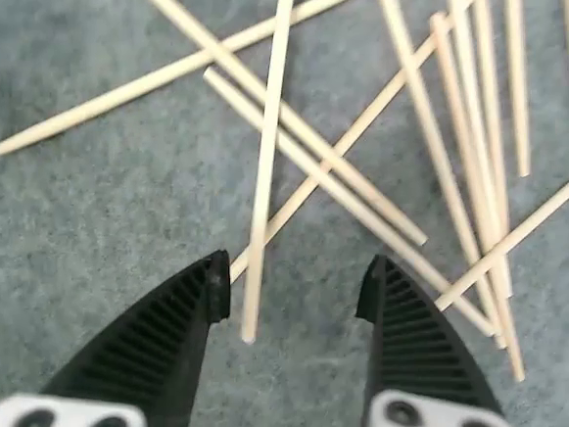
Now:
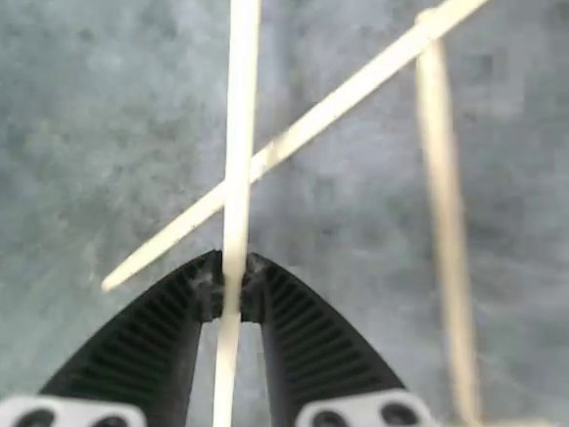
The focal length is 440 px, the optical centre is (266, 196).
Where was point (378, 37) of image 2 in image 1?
out of view
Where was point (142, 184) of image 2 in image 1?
[43, 67]
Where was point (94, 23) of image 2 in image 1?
out of view
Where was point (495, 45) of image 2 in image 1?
out of view
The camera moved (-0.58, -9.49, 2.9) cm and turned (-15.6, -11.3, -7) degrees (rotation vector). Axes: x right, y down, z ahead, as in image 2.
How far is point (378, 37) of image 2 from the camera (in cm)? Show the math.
In image 1: out of view, so can't triangulate
Estimated depth ≈ 10.6 cm
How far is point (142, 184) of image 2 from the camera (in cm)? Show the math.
In image 1: (43, 67)
Lens distortion: small
With the camera's turn undone = (43, 67) rotated by (15.6, 11.3, 7) degrees = (147, -85)
Disparity in y = -85 - 184 = -269 px
Pixels from centre = -85 - 196 = -281 px
Depth = (focal length * move down - pixels from centre * move ahead) / disparity = (440 * (-9.49) - (-281) * 2.9) / (-269) = (-4175.6 - (-814.9)) / (-269) = -3360.7 / (-269) = 12.5 cm
